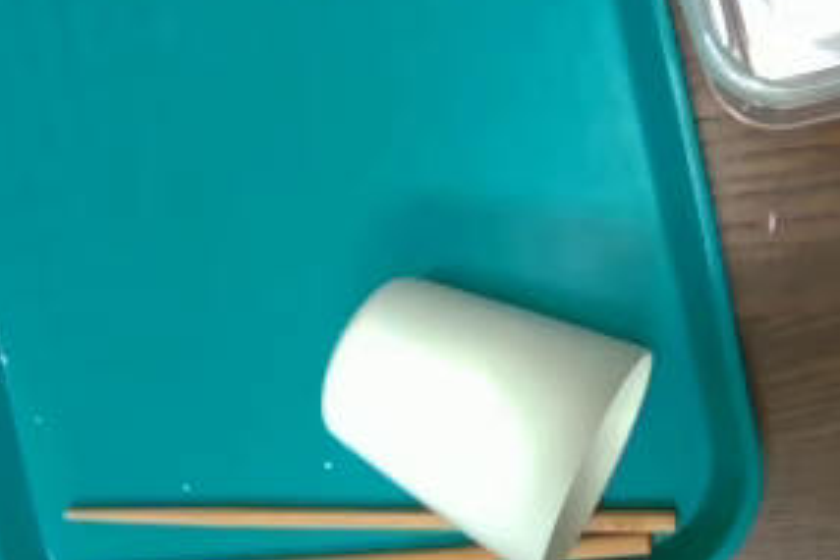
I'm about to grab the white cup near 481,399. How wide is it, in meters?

0.064m

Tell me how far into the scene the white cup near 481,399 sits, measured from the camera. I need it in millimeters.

268mm

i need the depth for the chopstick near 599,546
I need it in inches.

12.7in

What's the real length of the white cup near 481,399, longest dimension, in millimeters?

98mm

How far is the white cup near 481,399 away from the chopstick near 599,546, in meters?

0.088m

